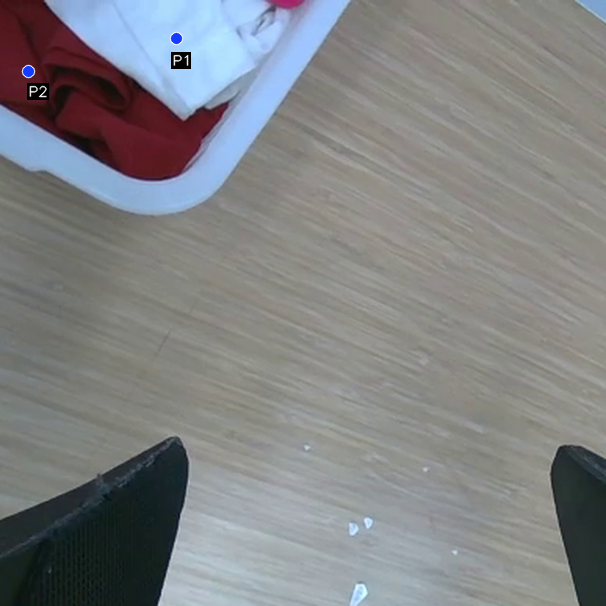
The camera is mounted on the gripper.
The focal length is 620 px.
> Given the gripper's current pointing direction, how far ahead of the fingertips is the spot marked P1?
21.5 centimeters
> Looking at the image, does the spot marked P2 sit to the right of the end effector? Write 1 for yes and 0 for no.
0
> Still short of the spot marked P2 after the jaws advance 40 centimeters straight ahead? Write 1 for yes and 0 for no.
0
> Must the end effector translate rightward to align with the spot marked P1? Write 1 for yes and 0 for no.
0
